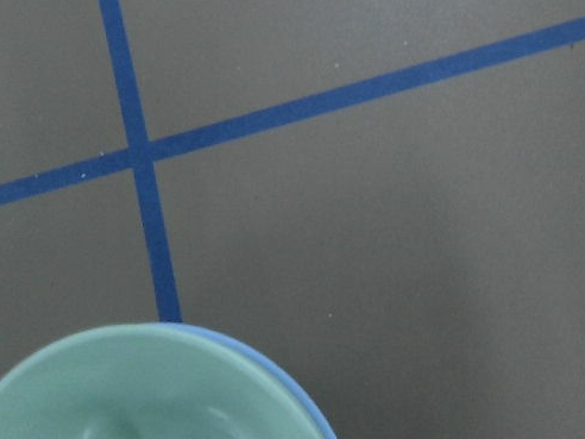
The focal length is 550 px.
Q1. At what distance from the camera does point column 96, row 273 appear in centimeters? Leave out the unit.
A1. 25.1

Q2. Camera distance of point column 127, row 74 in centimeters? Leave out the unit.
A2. 26.3

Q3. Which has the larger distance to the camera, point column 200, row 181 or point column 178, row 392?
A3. point column 200, row 181

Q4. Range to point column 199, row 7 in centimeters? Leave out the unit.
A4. 26.4

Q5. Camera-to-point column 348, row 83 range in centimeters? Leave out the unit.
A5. 24.8

